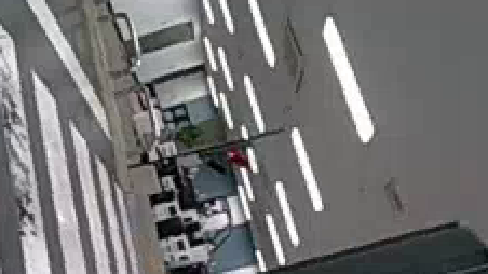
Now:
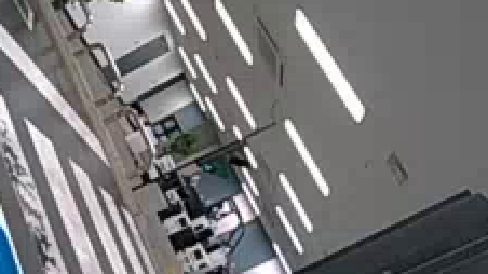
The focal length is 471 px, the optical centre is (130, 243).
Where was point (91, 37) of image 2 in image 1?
[118, 6]
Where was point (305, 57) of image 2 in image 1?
[326, 68]
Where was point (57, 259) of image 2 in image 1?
[36, 217]
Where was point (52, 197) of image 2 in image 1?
[45, 155]
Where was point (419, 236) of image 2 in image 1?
[400, 257]
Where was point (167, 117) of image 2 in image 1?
[178, 105]
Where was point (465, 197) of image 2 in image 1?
[452, 228]
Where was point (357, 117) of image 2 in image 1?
[364, 138]
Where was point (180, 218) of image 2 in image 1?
[170, 206]
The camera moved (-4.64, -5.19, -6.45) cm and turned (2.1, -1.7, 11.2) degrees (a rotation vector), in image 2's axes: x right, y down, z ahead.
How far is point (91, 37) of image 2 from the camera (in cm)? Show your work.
Match in image 1: (118, 6)
Lens distortion: small
Corrected for the turn = (118, 6) rotated by (-2.1, 1.7, -11.2) degrees = (89, 33)
Disparity in y = 33 − 37 = -4 px, too small to triangulate
Depth ≈ 841.8 cm
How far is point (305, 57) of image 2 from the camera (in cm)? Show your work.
Match in image 1: (326, 68)
Lens distortion: small
Corrected for the turn = (326, 68) rotated by (-2.1, 1.7, -11.2) degrees = (303, 50)
Disparity in y = 50 − 57 = -7 px, too small to triangulate
Depth ≈ 500.3 cm
